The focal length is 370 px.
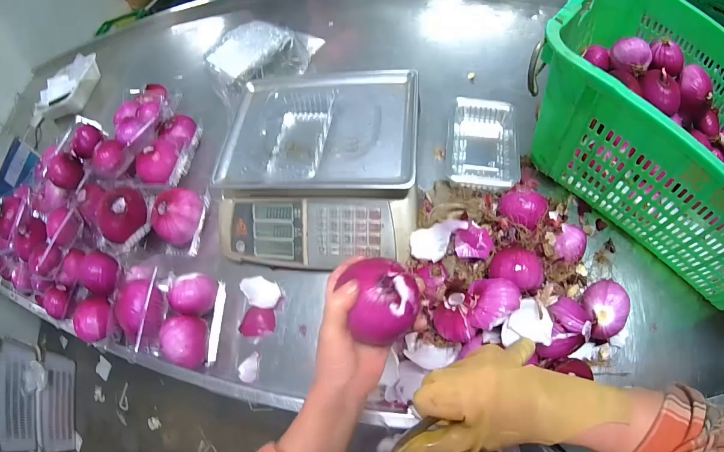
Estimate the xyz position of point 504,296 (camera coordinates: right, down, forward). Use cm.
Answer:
(18.3, 9.2, 44.6)

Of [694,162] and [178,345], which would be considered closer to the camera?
[694,162]

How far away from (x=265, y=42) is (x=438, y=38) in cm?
42.0

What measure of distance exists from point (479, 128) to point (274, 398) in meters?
0.589

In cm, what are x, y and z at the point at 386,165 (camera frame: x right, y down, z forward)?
(3.6, -9.2, 54.9)

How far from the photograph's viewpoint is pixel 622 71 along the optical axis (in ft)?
1.694

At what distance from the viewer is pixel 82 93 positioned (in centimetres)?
94.7

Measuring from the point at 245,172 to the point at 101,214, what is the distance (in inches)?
11.64

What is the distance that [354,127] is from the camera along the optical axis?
589 millimetres

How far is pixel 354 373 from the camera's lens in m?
0.320

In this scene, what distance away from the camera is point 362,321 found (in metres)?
0.317

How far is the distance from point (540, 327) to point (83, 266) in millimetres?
750

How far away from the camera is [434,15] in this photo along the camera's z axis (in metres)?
0.867

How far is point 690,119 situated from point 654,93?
5.93 inches

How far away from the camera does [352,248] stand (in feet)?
1.880

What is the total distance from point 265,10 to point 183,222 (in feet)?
2.637

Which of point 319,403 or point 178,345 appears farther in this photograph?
point 178,345

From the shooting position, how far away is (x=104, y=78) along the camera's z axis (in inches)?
44.51

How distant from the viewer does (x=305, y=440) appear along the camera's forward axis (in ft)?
0.987

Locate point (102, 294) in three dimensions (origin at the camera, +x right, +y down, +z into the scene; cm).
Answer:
(-45.5, 12.1, 52.0)
